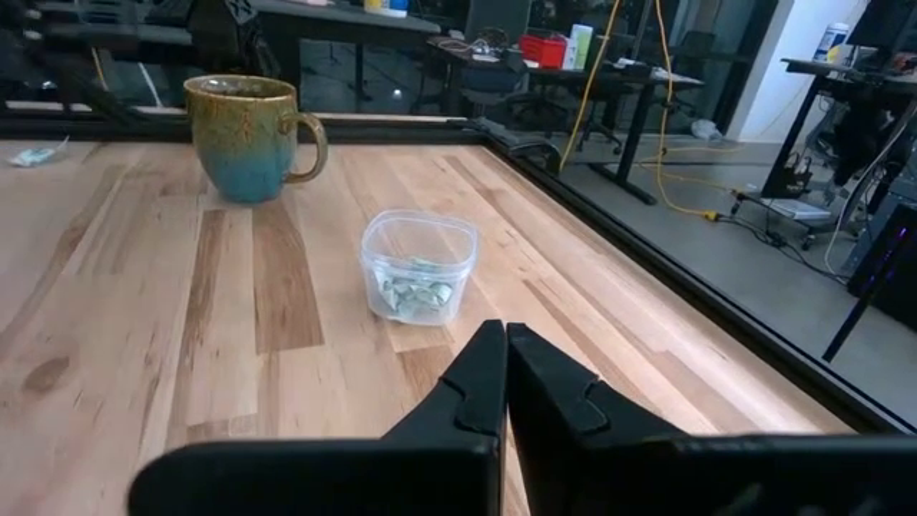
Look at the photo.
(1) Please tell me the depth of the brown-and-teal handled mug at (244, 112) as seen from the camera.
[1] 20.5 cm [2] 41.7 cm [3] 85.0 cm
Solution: 2
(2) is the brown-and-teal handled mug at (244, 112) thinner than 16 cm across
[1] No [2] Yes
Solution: 2
